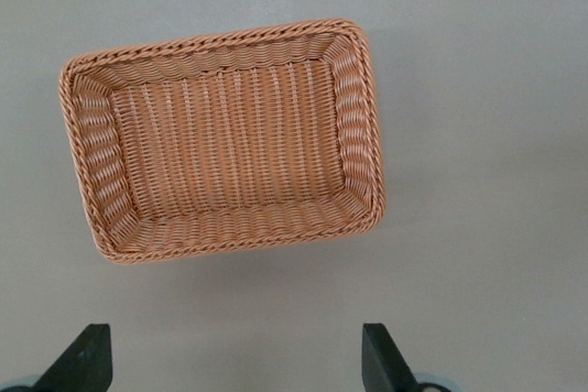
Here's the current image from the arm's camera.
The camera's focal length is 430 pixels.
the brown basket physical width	0.238 metres
